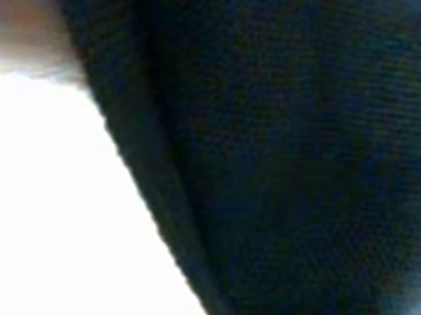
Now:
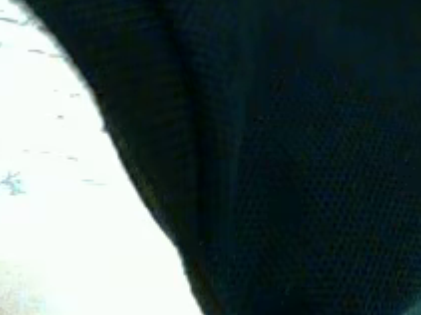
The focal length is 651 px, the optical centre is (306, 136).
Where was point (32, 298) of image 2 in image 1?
out of view
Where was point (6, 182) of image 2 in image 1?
out of view
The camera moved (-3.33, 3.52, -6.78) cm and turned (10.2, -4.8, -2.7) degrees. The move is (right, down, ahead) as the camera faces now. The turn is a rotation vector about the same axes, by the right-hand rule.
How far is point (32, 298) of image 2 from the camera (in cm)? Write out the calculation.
Same point in image 1: out of view, so can't triangulate
Estimated depth ≈ 18.0 cm
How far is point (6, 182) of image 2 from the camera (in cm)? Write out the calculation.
Same point in image 1: out of view, so can't triangulate
Estimated depth ≈ 16.5 cm
